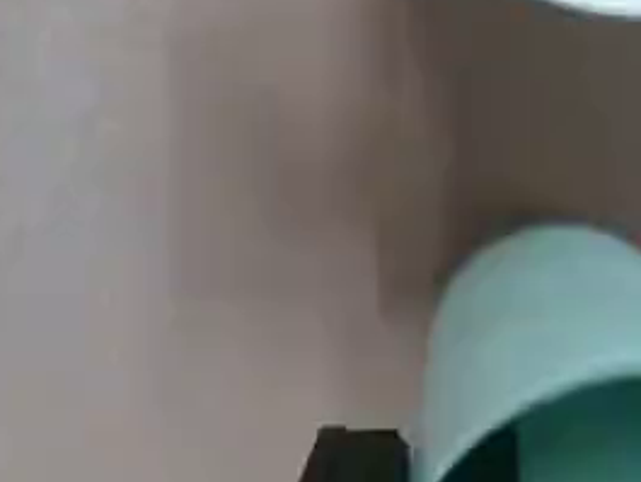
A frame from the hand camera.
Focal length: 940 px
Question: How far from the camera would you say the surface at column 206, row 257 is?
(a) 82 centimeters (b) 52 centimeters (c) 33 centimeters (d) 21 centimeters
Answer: (d)

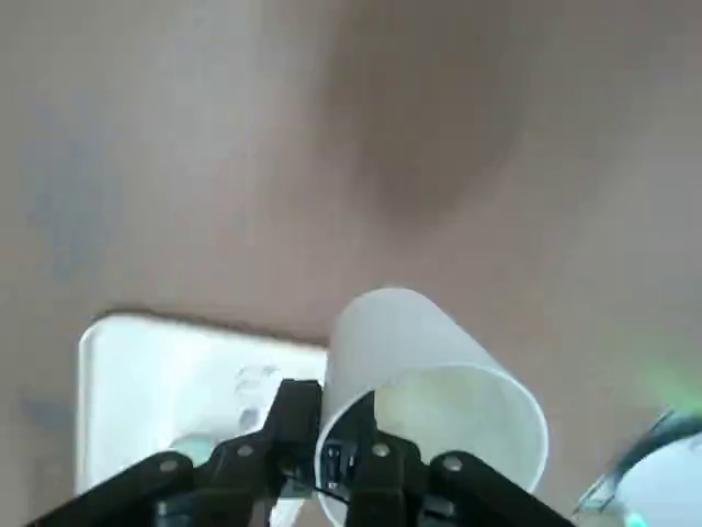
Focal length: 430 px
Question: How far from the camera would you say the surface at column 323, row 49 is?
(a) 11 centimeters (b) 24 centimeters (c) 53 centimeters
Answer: (b)

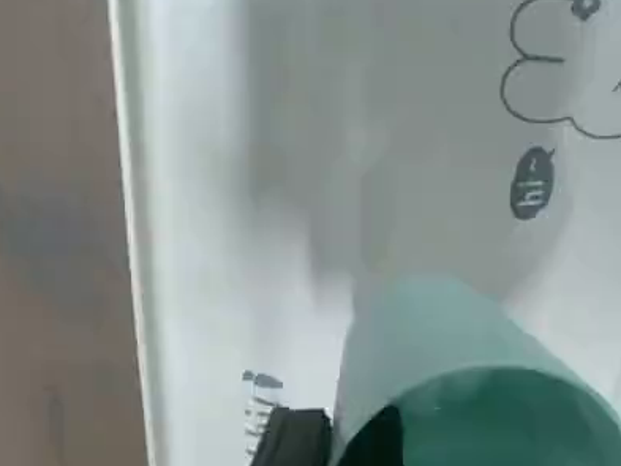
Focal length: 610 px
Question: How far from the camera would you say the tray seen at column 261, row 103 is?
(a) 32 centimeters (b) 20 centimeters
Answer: (b)

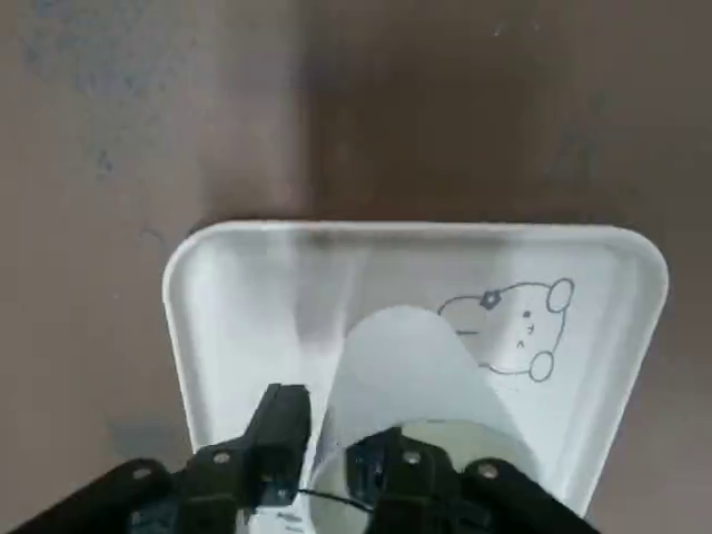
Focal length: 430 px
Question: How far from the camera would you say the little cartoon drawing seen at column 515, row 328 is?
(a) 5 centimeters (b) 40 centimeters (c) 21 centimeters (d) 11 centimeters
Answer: (c)

